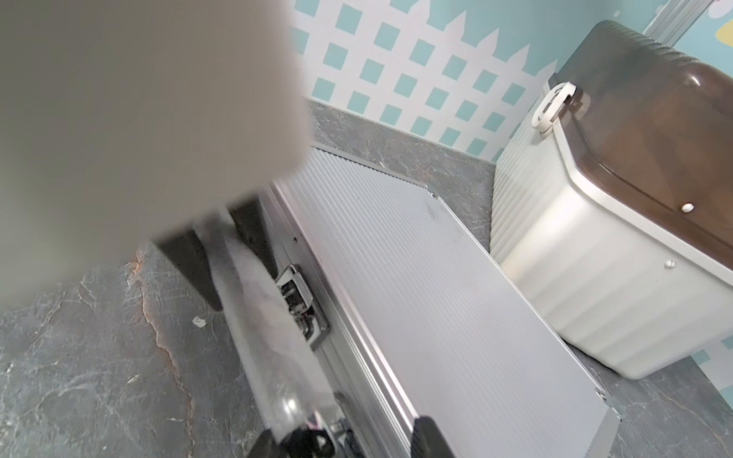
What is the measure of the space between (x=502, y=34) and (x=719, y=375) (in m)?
0.50

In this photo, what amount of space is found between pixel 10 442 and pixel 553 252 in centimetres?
36.2

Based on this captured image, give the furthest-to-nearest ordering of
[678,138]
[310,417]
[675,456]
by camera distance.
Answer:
1. [675,456]
2. [678,138]
3. [310,417]

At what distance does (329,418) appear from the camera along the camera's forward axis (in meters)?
0.09

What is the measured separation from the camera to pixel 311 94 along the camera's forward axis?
585mm

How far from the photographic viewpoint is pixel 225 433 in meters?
0.19

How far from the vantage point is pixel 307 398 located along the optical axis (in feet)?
0.29

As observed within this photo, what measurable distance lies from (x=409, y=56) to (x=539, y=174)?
0.981ft

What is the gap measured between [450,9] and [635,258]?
0.40 meters

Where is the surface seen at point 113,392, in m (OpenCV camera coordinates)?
(-0.128, 0.077, 0.177)

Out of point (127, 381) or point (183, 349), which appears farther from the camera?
point (183, 349)

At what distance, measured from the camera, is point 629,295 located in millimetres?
323

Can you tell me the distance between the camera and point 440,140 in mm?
683

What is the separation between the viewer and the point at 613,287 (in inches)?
12.73

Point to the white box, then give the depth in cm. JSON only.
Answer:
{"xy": [597, 266], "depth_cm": 31.8}

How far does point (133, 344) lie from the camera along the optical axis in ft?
0.64

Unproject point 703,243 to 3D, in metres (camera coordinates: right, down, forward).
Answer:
(0.241, 0.011, 0.284)

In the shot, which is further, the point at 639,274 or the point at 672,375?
the point at 672,375
